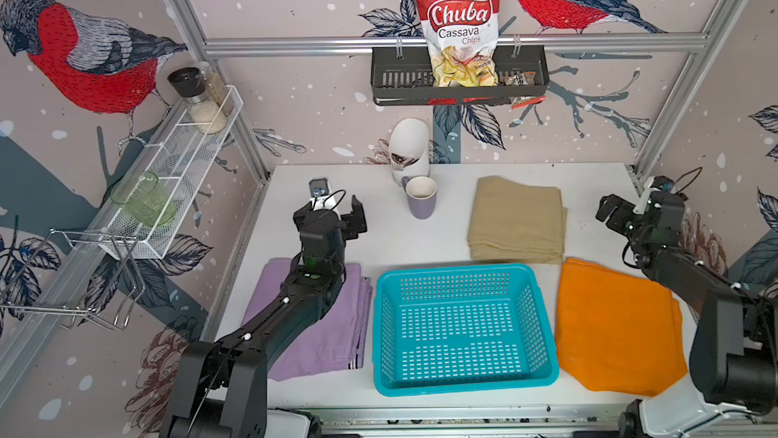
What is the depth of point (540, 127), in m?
1.187
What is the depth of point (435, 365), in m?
0.860
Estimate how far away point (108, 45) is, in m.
0.712
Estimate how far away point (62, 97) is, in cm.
63.0
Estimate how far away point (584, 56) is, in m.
1.027
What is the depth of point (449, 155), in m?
1.252
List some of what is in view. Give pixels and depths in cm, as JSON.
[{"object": "folded beige long pants", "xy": [511, 222], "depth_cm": 108.2}, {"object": "red Chuba chips bag", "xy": [459, 16], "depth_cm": 81.5}, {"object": "wire hook rack", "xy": [98, 275], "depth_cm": 68.8}, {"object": "teal plastic basket", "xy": [457, 328], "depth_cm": 91.2}, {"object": "purple ceramic cup", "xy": [421, 191], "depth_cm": 109.2}, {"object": "green glass cup", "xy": [147, 201], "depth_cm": 67.7}]
